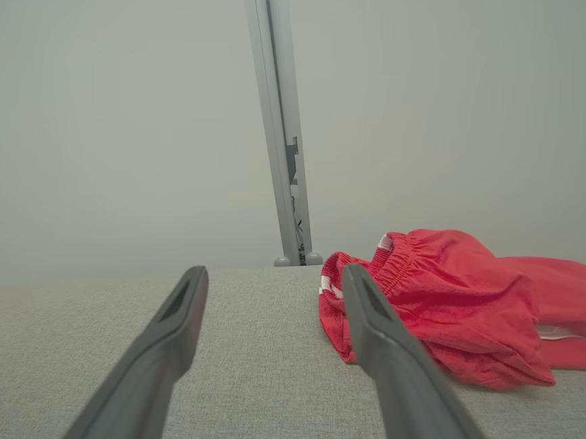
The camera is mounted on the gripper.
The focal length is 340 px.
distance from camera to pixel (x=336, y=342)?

Pixel (x=336, y=342) sits about 29.0 centimetres away.

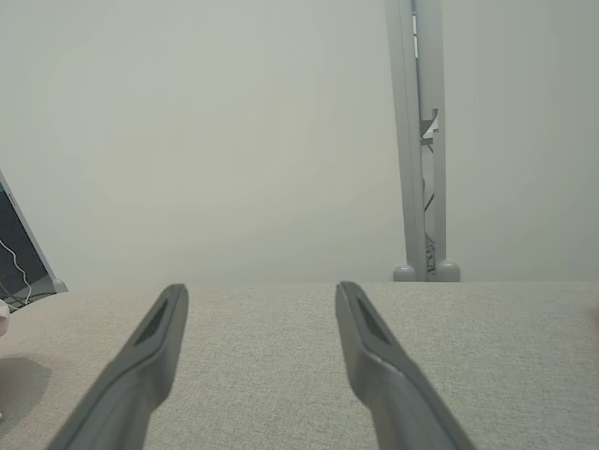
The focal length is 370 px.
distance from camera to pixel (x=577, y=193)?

Pixel (x=577, y=193) sits about 57.6 centimetres away.

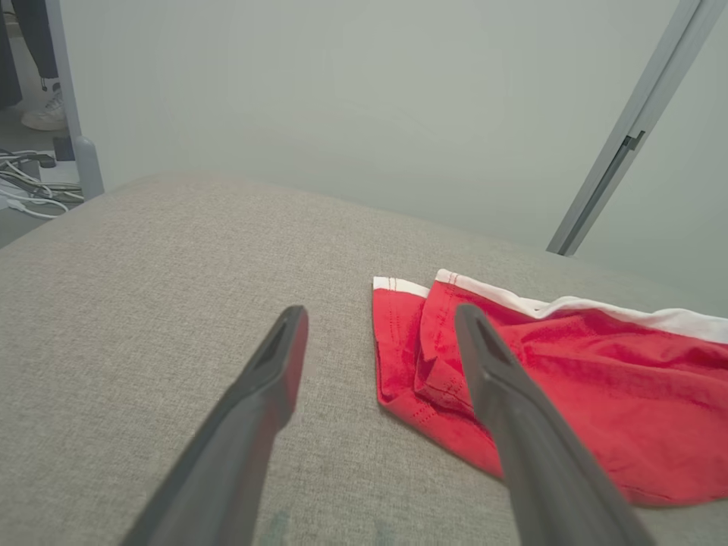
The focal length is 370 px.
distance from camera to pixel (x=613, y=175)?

Pixel (x=613, y=175) sits about 65.1 centimetres away.

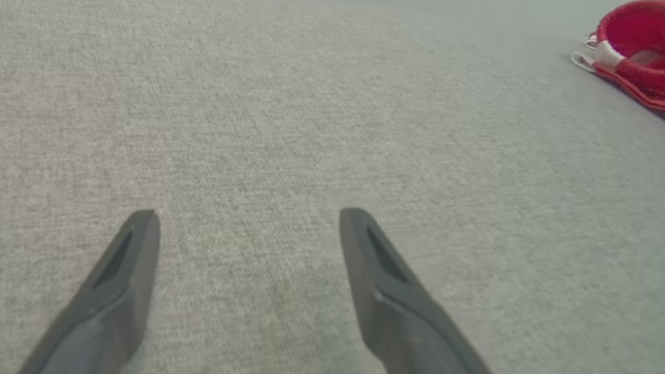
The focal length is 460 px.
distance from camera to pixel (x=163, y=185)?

Pixel (x=163, y=185) sits about 12.4 centimetres away.

